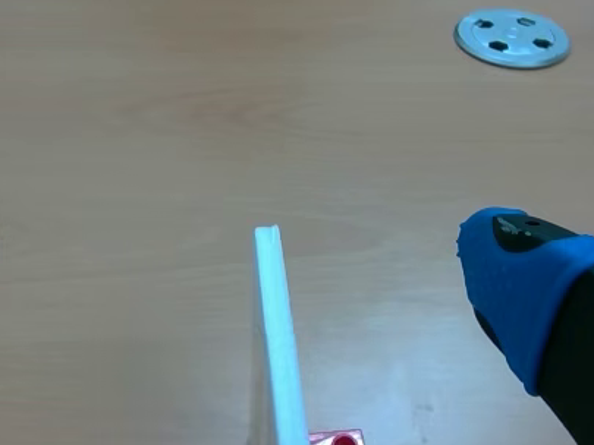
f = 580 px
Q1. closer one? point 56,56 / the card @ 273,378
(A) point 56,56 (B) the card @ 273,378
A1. B

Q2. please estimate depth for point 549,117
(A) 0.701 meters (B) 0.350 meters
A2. B

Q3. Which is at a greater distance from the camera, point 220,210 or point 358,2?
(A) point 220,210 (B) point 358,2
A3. B

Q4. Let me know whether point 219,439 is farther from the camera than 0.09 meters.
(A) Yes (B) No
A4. A

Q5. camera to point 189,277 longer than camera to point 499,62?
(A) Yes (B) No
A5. B

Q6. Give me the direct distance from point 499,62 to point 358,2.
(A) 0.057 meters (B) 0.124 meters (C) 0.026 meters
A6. B

